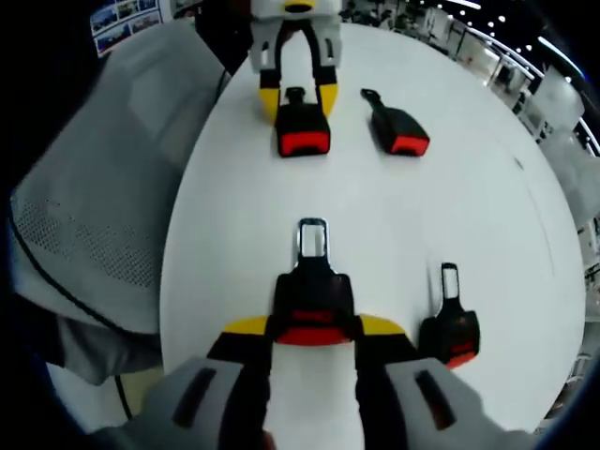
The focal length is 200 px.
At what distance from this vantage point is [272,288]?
0.438ft

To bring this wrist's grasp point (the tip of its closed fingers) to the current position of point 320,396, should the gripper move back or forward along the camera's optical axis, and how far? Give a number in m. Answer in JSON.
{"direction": "back", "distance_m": 0.024}

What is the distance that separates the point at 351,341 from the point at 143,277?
179 mm

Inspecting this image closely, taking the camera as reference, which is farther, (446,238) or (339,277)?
(446,238)

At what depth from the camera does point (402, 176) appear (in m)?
0.175

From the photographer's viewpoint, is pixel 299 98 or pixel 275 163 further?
pixel 299 98

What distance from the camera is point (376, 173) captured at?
17.5cm

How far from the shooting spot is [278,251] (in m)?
0.145

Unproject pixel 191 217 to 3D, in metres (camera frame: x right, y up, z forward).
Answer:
(-0.101, 0.010, 0.156)

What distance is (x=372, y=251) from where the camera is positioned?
14.5 cm

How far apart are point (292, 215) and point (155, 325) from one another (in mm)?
161

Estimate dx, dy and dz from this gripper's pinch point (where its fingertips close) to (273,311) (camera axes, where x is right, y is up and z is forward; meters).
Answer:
(-0.024, 0.010, -0.010)

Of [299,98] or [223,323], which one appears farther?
[299,98]

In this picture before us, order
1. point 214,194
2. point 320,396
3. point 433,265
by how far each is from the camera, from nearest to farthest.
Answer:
point 320,396, point 433,265, point 214,194

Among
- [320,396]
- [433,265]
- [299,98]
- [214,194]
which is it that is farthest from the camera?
[299,98]

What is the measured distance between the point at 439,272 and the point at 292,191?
0.143 m

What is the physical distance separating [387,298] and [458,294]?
6.5cm

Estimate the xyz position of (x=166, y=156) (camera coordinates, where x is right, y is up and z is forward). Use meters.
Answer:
(-0.167, 0.088, 0.184)

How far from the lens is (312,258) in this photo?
0.449 feet

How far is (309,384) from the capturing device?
0.105m

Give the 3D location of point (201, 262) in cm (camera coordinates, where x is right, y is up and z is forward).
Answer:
(-8.2, -2.6, 14.0)

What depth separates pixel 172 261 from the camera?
0.140 meters

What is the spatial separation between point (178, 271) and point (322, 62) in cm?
23.8

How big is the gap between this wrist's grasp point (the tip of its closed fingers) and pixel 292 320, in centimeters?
2.4

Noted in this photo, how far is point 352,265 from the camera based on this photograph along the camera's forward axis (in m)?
0.140

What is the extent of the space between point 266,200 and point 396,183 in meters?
0.120

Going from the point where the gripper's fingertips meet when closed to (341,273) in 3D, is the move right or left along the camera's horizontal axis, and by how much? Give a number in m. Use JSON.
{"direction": "right", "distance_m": 0.020}
